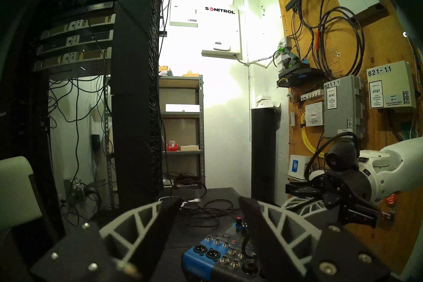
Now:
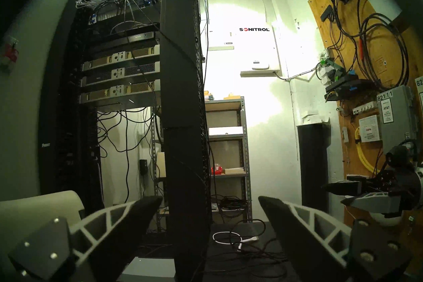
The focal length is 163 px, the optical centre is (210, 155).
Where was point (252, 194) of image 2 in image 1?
[206, 171]
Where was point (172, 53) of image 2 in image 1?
[127, 22]
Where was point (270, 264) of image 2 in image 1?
[206, 218]
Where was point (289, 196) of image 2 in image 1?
[240, 175]
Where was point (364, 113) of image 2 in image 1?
[311, 100]
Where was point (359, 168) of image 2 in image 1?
[302, 150]
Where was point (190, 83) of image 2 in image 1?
[141, 52]
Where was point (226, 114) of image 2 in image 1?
[184, 91]
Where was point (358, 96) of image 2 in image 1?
[307, 84]
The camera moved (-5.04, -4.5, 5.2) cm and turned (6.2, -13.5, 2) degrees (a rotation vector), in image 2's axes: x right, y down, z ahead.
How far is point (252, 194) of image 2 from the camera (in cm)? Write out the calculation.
In image 1: (206, 171)
Lens distortion: small
Corrected for the turn = (206, 171) rotated by (-6.2, 13.5, -2) degrees = (246, 189)
Shift in x = 246 - 252 = -6 px, too small to triangulate
Depth by eye ~ 184.4 cm
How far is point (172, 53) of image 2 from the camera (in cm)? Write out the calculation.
In image 1: (127, 22)
Lens distortion: too large to triangulate
Depth by eye ~ 58.3 cm
